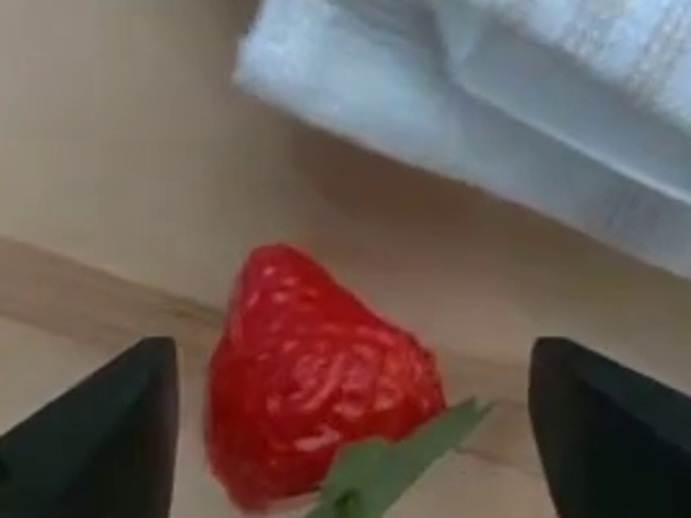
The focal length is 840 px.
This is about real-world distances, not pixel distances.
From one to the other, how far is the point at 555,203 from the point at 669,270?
0.062 feet

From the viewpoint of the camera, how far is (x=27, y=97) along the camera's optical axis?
0.119 meters

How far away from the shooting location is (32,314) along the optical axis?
0.417 ft

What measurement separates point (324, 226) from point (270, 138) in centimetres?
1.5

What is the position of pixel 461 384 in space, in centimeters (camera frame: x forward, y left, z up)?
(12.7, -1.7, -1.9)

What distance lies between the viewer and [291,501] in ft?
0.349

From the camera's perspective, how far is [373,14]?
9.8cm

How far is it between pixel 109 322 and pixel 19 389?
19 mm

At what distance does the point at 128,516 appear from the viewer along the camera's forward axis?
80 millimetres

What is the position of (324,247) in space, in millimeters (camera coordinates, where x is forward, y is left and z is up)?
(123, 3, 2)

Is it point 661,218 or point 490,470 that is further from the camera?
point 490,470

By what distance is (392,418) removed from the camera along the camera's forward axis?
0.105 metres

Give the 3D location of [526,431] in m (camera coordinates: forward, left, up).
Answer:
(0.129, -0.027, -0.026)

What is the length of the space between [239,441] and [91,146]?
48 mm

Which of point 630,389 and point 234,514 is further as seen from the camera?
point 234,514

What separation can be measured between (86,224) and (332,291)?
4.0cm

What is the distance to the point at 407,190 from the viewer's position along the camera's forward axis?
4.73 inches

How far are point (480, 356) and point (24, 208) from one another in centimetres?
7.1

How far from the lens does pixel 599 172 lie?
0.104 metres

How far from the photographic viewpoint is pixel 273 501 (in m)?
0.106

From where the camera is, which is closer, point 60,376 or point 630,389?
point 630,389
